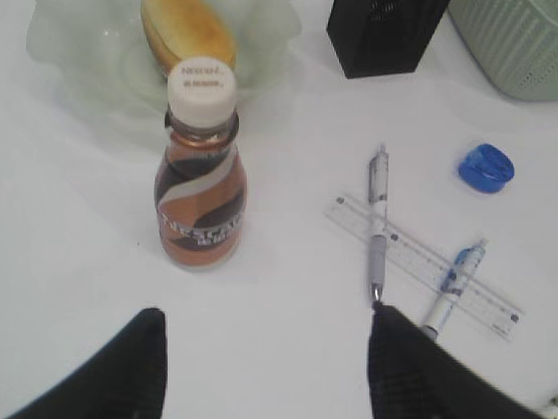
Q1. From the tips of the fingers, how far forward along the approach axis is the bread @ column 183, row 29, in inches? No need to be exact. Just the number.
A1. 13

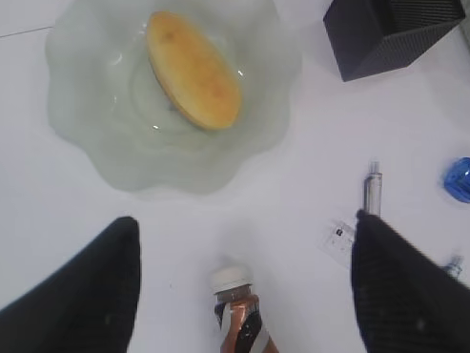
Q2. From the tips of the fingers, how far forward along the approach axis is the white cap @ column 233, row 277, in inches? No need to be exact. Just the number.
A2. 8

